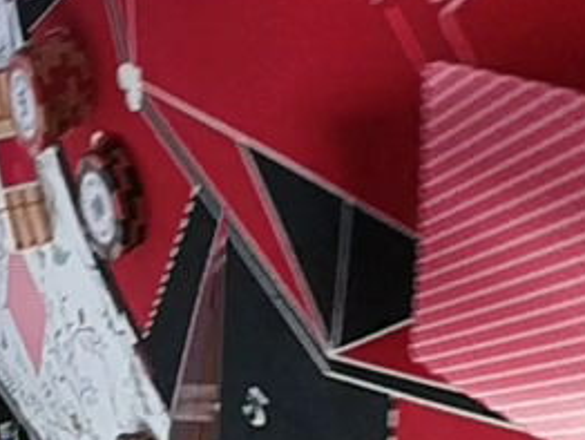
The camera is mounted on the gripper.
the spot at (425, 208) observed depth ... 147mm
the spot at (416, 106) distance from lens ... 142mm
distance from camera to the spot at (400, 126) ... 147mm
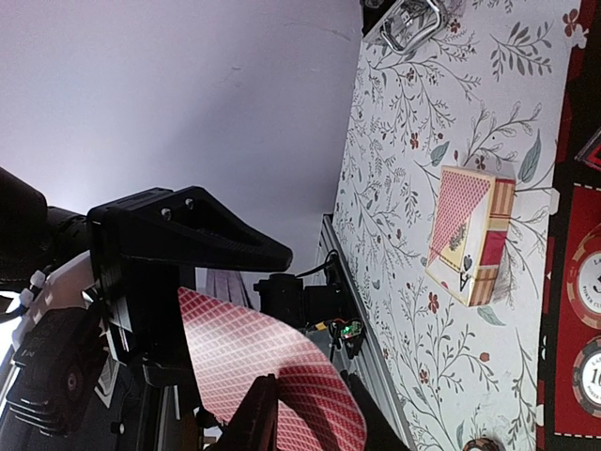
the spot at (466, 323) observed depth ... 223mm
the spot at (550, 75) distance from lens ... 136mm
distance from camera to the spot at (151, 127) ... 546mm
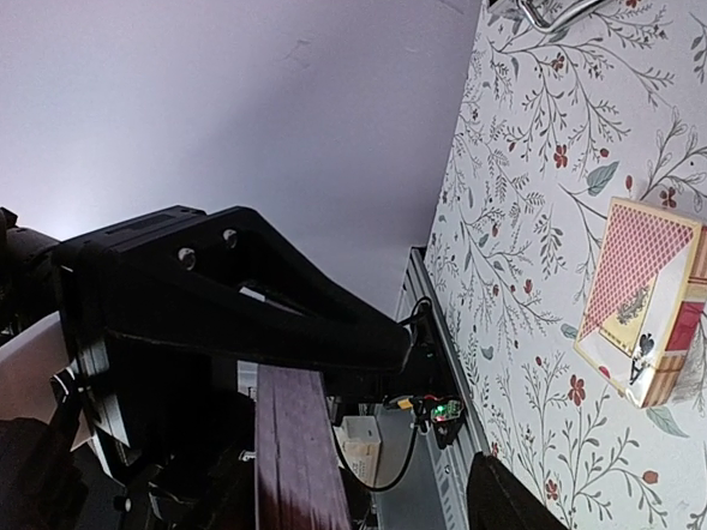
the spot at (349, 1) observed depth ... 443mm
the spot at (397, 380) distance from lens ... 454mm
distance from camera to the spot at (268, 2) ... 435mm
